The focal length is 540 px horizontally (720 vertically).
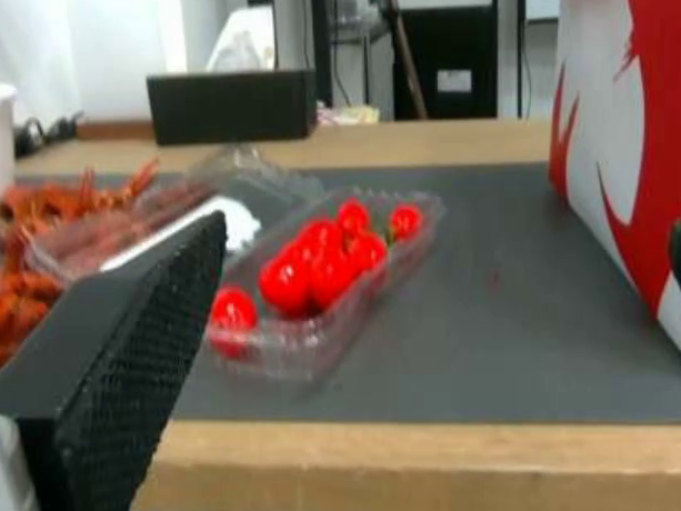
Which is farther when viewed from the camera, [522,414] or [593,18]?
[593,18]

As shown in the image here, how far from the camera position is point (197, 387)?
30.0 cm

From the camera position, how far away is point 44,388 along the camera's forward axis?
0.259 ft

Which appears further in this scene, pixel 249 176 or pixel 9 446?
pixel 249 176

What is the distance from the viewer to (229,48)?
0.818m

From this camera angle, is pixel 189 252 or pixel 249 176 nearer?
pixel 189 252

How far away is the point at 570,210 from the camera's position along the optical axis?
0.456 m

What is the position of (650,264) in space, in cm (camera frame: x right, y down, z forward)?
(18.0, 0.5, 29.5)

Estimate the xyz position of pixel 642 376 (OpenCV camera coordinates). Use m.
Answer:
(0.153, 0.046, 0.261)

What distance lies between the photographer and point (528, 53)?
2587mm

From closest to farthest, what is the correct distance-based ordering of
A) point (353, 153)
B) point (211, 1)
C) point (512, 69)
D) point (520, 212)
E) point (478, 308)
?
point (478, 308) < point (520, 212) < point (353, 153) < point (211, 1) < point (512, 69)

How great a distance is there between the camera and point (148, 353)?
0.309 feet

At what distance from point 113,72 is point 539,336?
79.6 cm

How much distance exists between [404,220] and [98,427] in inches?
13.22

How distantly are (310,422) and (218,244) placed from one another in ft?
0.518

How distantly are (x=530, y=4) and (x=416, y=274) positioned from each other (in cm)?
235.8

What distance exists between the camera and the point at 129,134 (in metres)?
0.904

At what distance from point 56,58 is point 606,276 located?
910mm

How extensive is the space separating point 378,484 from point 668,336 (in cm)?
17.6

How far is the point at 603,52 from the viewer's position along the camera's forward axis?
1.111 ft

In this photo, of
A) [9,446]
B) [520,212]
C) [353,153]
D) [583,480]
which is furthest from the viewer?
[353,153]

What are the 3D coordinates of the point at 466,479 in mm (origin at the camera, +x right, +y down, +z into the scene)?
(53, 71, 228)

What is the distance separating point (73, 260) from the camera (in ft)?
1.190
